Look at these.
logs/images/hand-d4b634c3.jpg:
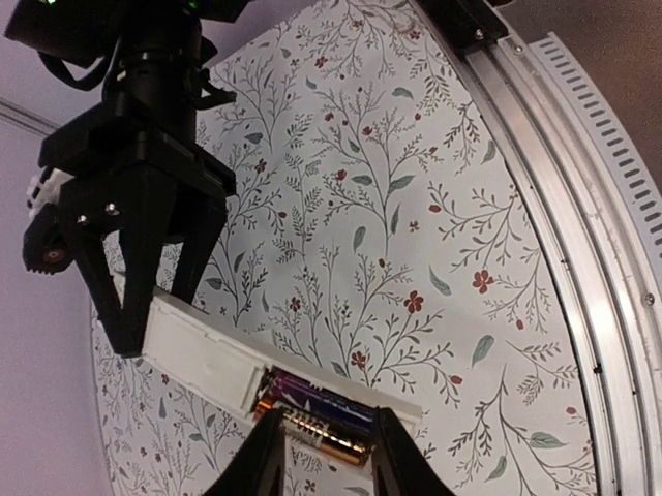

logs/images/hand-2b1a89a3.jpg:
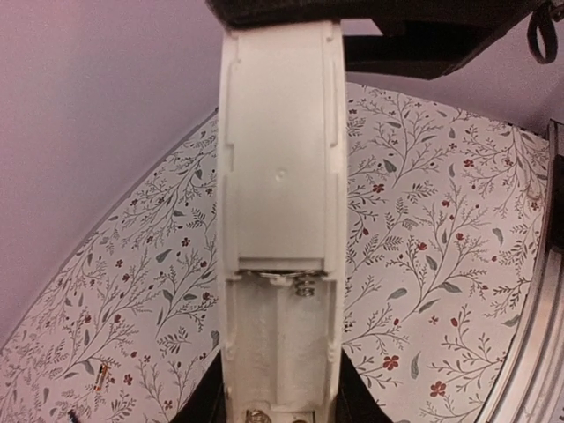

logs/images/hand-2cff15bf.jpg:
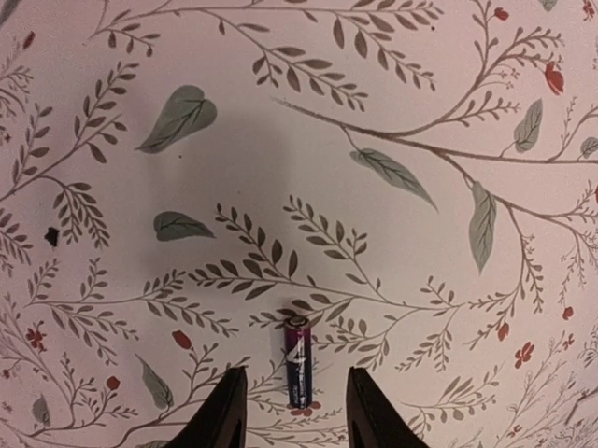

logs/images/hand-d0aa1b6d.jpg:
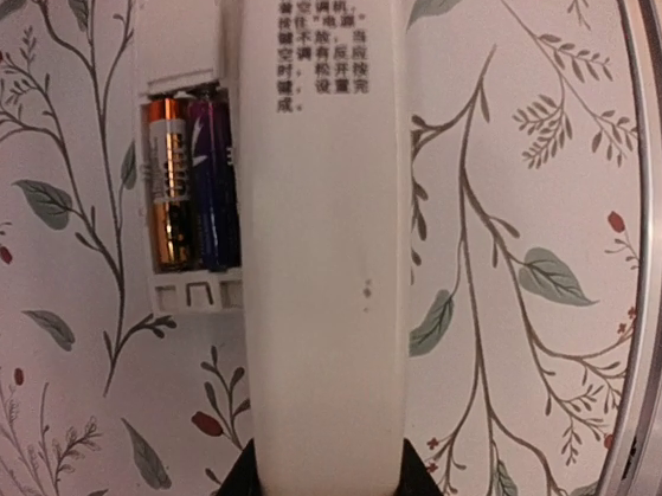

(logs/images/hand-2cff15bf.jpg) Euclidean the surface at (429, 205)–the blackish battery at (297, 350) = 75 mm
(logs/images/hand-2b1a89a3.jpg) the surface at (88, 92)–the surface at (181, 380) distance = 529 mm
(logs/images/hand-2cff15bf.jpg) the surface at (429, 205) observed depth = 118 mm
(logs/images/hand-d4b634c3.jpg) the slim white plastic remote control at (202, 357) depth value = 128 mm
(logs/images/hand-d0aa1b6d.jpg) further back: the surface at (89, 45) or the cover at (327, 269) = the surface at (89, 45)
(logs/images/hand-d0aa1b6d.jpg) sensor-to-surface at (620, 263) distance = 117 mm
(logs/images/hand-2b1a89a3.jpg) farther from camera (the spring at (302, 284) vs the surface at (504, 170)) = the surface at (504, 170)
